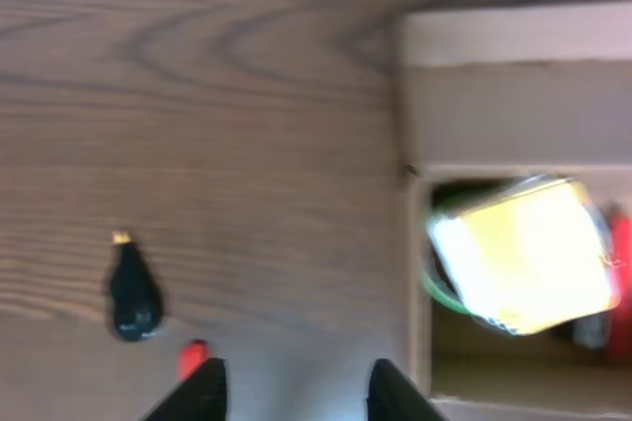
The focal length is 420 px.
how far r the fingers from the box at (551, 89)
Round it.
It measures 0.32m.
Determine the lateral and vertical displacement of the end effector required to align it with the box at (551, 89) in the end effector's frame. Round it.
It's 0.19m to the right and 0.03m up.
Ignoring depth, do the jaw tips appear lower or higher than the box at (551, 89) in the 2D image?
In the 2D image, the jaw tips appear lower than the box at (551, 89).
